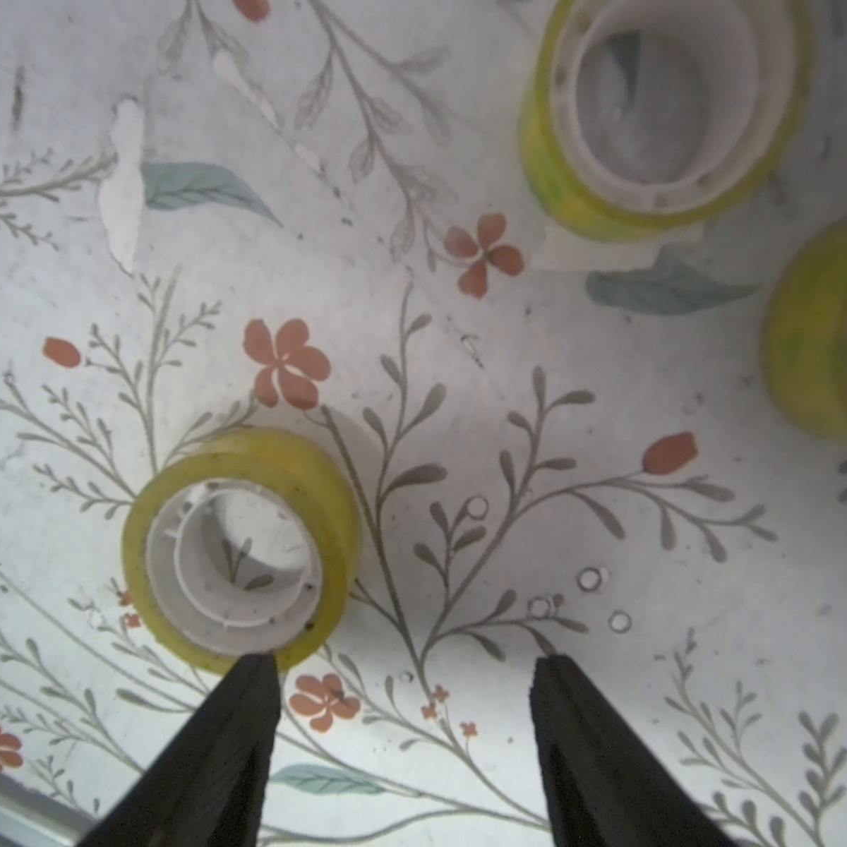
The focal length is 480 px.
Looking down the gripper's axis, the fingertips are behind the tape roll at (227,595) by 1.4 centimeters.
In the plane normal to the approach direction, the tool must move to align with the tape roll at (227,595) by 3.9 centimeters to the left and 0.8 centimeters up.
